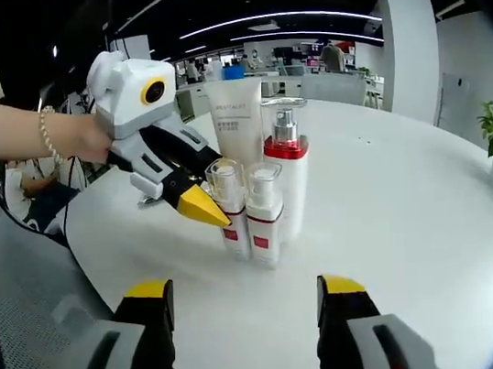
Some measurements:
Is the white bottle at pixel <266, 200> too wide for the robot's fingers, which open to 2 in?
(A) Yes
(B) No
B
Where the white tube at pixel <235, 99> currently is, that's where the white bottle at pixel <266, 200> should go; what's the move in the camera's left/right, up/down and forward/back directions?
(A) right by 1 in, up by 4 in, forward by 1 in
(B) left by 1 in, up by 4 in, forward by 1 in
(C) right by 1 in, down by 4 in, forward by 1 in
(D) left by 1 in, down by 4 in, forward by 1 in
B
On the screen, to get to the white tube at pixel <235, 99>, which vertical direction does the red square label at pixel <261, 243> need to take?
(A) down
(B) up
B
